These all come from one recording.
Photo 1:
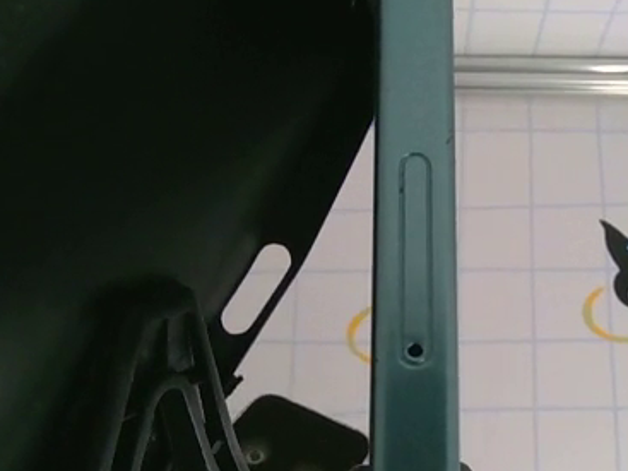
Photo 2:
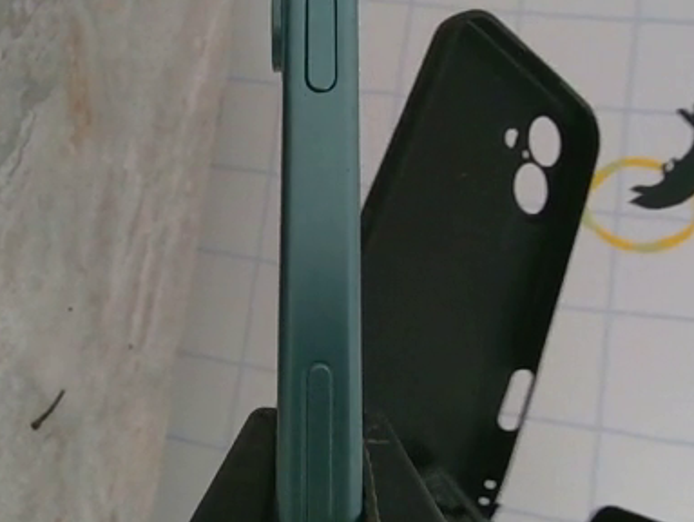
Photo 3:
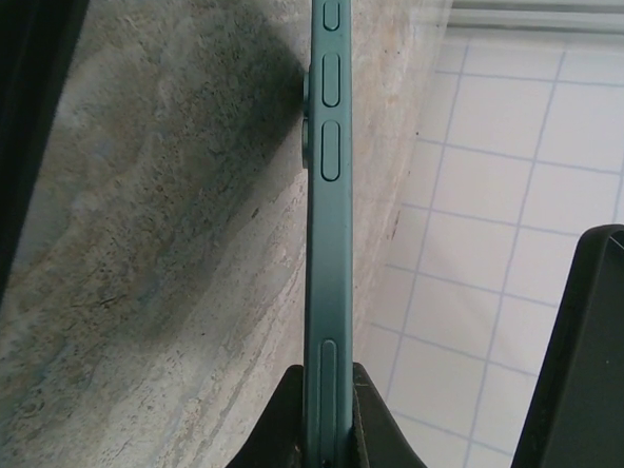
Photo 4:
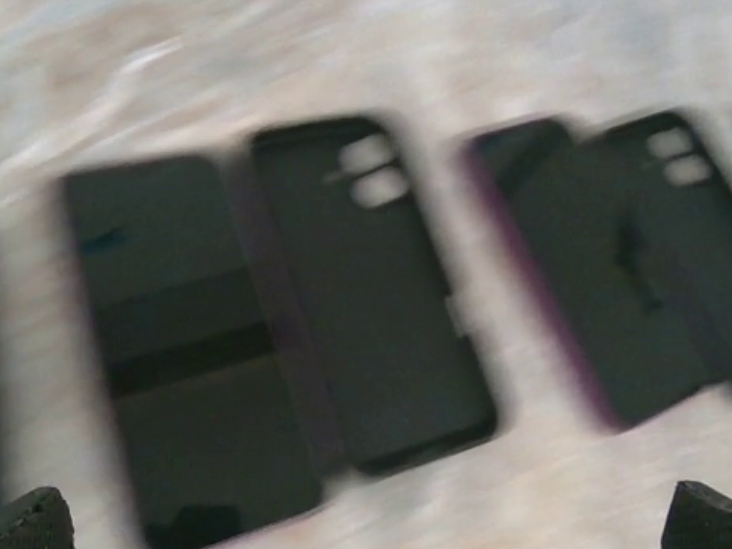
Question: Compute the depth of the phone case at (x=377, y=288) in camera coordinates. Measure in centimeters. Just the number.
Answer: 25.3

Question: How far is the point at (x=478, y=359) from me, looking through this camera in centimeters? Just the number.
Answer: 25.4

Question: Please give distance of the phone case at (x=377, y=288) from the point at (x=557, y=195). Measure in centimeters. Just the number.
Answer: 10.2

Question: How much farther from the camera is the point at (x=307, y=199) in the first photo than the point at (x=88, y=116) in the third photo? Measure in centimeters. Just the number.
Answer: 5.6

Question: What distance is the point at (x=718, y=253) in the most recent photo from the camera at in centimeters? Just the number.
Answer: 31.4

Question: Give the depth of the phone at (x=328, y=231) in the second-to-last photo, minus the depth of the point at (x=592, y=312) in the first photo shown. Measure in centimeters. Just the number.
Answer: -57.9

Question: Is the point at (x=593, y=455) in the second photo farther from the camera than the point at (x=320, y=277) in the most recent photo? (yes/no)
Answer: Yes

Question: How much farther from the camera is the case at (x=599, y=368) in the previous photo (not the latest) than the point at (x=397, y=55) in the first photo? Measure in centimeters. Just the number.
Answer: 6.3

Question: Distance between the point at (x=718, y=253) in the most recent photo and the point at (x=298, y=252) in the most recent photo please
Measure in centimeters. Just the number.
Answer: 21.5

